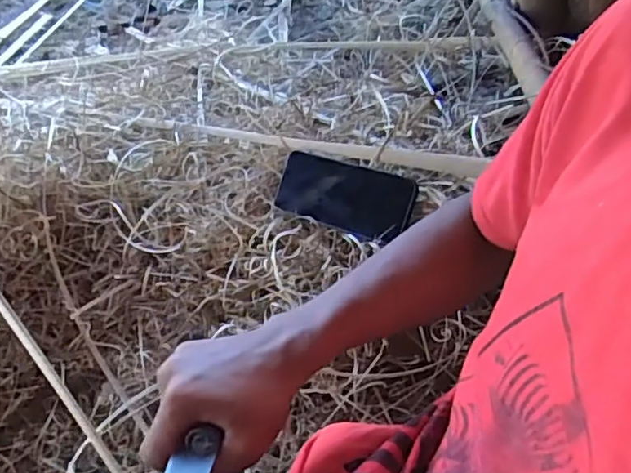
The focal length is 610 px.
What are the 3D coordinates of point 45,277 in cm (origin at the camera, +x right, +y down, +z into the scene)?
(-35.7, 5.4, 80.2)

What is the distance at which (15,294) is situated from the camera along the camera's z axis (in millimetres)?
799

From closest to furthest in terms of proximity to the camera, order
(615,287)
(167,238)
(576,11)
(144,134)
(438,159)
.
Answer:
(615,287) → (438,159) → (167,238) → (144,134) → (576,11)

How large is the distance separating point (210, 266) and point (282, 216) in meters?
0.110

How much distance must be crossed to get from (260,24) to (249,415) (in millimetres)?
1041

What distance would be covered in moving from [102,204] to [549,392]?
0.668 m

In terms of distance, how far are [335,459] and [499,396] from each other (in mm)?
161

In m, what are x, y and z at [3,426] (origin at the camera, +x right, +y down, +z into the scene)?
(-0.394, 0.240, 0.764)

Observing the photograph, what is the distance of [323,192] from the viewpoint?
0.743 meters

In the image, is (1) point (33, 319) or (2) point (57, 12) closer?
(1) point (33, 319)

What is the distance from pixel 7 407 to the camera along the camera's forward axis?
783 mm

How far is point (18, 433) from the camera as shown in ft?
2.502

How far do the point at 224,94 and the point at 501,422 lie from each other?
2.692ft

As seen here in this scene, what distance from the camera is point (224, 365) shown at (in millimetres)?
396

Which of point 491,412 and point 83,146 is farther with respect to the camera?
point 83,146

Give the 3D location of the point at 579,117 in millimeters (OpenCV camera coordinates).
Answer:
(130, -59, 306)

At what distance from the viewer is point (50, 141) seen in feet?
2.732

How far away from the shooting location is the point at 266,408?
15.30 inches

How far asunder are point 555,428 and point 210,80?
89.4 cm

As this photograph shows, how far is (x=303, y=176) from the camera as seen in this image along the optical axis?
0.760 meters

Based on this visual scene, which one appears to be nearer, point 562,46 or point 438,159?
point 438,159

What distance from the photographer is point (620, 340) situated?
23.5 centimetres

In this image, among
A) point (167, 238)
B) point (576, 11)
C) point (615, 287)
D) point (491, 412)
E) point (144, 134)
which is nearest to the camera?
point (615, 287)
